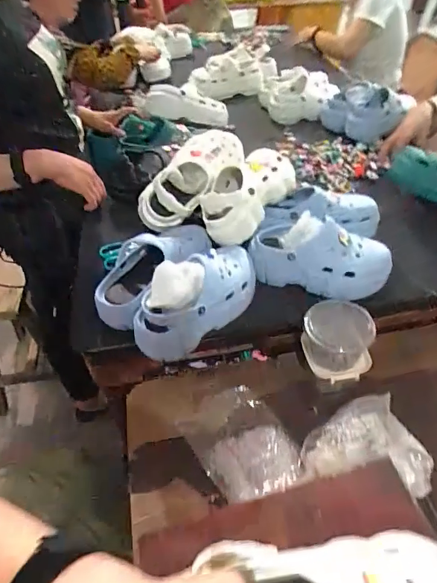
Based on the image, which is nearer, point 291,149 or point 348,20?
point 291,149

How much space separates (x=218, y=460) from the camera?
67.5cm

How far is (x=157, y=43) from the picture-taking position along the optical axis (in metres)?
1.747

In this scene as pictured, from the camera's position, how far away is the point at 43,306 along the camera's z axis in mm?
1199

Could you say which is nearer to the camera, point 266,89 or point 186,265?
point 186,265

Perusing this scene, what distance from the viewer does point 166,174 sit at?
80.3 cm

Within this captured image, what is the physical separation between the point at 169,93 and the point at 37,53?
41.6 centimetres

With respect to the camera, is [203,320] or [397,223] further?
[397,223]

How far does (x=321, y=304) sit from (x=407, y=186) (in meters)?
0.384

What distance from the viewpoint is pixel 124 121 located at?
1101 mm

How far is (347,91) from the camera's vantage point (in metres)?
1.244

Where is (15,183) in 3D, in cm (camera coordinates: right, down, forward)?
(-37.6, -20.1, 78.1)

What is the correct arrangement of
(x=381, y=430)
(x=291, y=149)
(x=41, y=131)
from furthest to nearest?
(x=291, y=149) > (x=41, y=131) > (x=381, y=430)

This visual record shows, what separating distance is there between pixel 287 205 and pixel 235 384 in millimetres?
376

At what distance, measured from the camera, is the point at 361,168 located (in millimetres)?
1115

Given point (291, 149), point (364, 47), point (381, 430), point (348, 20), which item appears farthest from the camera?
point (348, 20)

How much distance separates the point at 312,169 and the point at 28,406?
126.9cm

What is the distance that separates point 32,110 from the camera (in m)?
0.882

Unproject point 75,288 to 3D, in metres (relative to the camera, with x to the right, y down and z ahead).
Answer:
(-0.384, -0.009, 1.134)

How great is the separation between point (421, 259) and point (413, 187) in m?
0.157

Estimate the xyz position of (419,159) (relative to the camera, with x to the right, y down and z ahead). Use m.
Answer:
(0.426, -0.281, 0.895)

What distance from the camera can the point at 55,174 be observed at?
78.2cm

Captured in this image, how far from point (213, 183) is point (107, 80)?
2.694 ft
